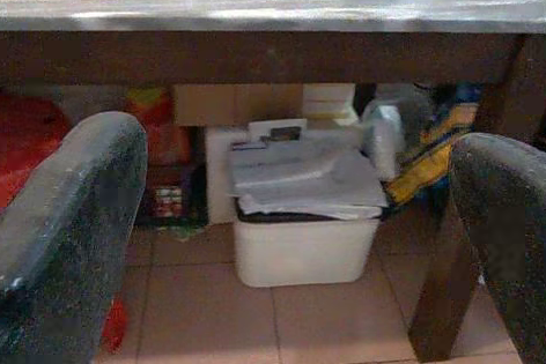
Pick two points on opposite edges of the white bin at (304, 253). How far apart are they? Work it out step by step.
True span ≈ 28.3 cm
Edges: (236, 253), (368, 253)
Apparent span = 368 - 236 = 132 px
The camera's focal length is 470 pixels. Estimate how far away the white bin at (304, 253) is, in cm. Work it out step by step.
Distance = focal length * true span / apparent span = 470 * 28.3 / 132 = 100.8 cm
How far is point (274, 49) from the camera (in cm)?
53.6
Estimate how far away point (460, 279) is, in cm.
79.9
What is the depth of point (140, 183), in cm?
9.9
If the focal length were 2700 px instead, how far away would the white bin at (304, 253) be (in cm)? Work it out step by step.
Distance = focal length * true span / apparent span = 2700 * 28.3 / 132 = 578.9 cm
